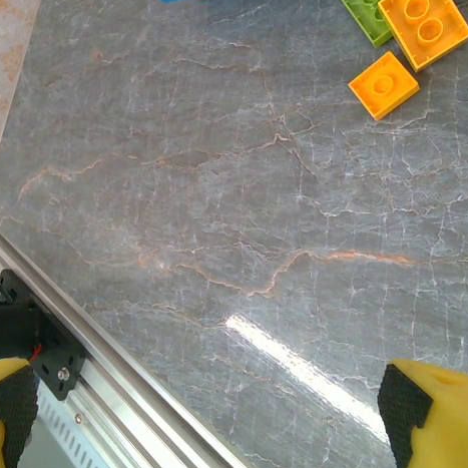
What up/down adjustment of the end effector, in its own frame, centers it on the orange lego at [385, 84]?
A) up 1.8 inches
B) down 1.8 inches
A)
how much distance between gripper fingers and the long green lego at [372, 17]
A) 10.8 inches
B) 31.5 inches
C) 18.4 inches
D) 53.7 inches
A)
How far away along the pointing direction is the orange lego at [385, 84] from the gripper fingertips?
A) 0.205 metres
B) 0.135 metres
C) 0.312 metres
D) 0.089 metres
A)
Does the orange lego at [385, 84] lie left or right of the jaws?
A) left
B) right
B)
